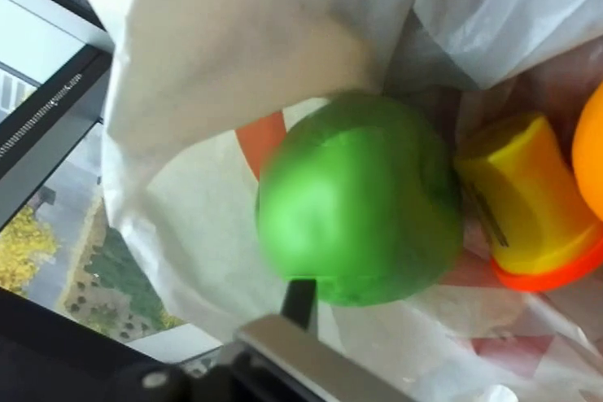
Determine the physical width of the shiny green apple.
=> 0.071 m wide.
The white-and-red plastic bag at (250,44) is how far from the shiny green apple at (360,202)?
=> Around 0.056 m.
